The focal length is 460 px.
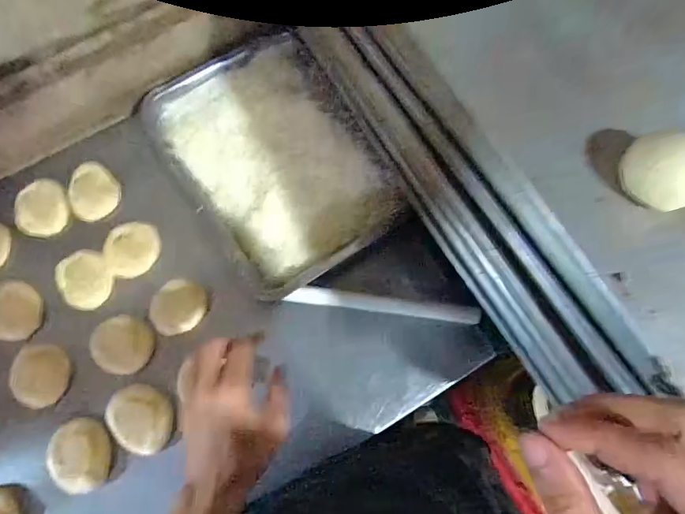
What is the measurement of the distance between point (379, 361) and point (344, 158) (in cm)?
27.1

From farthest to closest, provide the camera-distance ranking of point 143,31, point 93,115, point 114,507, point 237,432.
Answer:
1. point 93,115
2. point 143,31
3. point 114,507
4. point 237,432

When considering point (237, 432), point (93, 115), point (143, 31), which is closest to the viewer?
point (237, 432)

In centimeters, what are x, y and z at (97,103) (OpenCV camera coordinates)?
(-33.9, -21.2, 63.4)

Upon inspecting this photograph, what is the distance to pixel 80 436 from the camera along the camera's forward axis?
55.7cm

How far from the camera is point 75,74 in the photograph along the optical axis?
581 mm

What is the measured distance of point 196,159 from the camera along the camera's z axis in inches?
24.89

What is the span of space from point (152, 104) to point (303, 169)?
24.0cm

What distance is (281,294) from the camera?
59.8cm

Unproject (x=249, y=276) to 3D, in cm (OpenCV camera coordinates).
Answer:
(-12.2, 2.6, 60.4)

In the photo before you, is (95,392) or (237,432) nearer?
(237,432)

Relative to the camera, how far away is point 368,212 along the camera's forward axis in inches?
23.85

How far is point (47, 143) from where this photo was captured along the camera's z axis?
2.127 feet

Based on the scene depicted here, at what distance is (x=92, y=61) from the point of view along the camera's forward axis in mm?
579

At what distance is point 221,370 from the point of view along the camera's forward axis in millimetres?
408

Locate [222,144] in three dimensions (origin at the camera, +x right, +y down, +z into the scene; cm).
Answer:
(-16.6, -15.5, 63.2)

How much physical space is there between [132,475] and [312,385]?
0.766ft

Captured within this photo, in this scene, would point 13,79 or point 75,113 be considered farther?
point 75,113

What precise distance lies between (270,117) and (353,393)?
389 mm

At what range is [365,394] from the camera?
0.58 metres

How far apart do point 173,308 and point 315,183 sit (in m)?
0.24

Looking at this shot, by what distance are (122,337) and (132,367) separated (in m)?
0.04

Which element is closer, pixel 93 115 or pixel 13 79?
pixel 13 79
